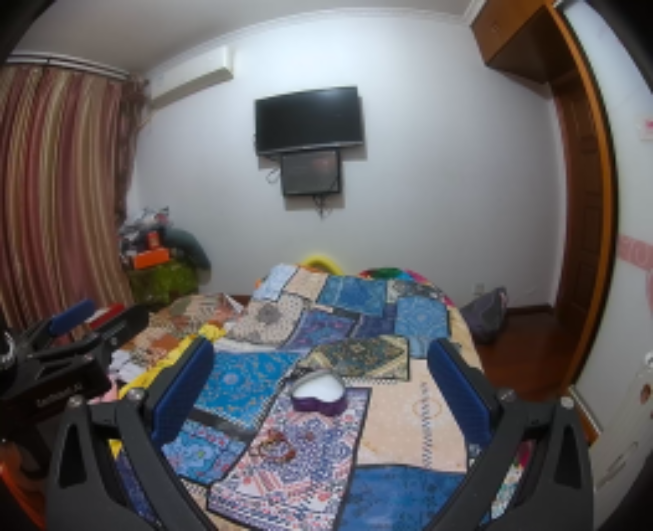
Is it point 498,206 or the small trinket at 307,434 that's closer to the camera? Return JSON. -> {"result": "small trinket at 307,434"}
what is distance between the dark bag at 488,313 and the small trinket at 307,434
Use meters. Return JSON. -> {"result_m": 1.56}
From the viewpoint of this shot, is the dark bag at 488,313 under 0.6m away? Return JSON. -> {"result": false}
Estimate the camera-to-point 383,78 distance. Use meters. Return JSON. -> {"result_m": 1.36}
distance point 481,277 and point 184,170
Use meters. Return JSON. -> {"result_m": 2.54}
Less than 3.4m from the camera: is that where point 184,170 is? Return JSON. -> {"result": true}
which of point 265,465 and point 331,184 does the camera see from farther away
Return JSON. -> {"result": "point 331,184"}
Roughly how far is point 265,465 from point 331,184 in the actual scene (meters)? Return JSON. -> {"result_m": 1.55}
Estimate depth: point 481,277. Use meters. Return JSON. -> {"result_m": 1.63}
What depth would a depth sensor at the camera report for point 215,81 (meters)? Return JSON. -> {"result_m": 1.53}
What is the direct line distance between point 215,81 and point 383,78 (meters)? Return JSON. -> {"result_m": 1.34}
